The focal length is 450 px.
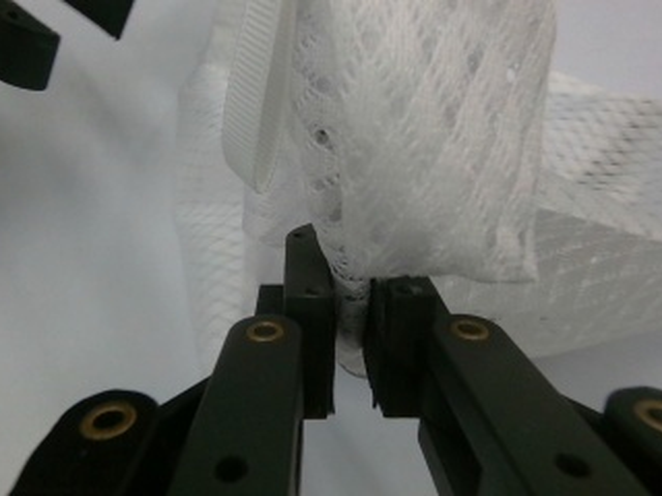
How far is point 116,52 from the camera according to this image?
0.30 meters

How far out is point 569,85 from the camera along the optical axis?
206 millimetres

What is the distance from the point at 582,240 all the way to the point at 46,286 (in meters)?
0.22

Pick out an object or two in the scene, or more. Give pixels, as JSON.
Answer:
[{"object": "white woven strap", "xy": [259, 98]}]

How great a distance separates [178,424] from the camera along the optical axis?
0.197ft

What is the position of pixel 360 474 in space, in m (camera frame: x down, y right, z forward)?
(0.076, 0.010, 0.151)

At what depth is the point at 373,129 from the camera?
2.95 inches

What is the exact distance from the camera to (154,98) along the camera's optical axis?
0.879 feet

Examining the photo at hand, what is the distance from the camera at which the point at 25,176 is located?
25.1cm

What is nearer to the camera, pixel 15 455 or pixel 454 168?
pixel 454 168

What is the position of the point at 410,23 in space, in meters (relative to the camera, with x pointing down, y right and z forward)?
(-0.036, 0.013, 0.072)

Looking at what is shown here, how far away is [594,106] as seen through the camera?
200mm

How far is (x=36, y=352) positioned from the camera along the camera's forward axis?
19.3 cm

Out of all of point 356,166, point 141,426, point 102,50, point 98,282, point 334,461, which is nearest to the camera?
point 141,426

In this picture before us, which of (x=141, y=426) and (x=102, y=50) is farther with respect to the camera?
(x=102, y=50)

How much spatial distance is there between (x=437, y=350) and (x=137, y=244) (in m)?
0.18

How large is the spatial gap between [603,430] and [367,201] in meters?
0.05
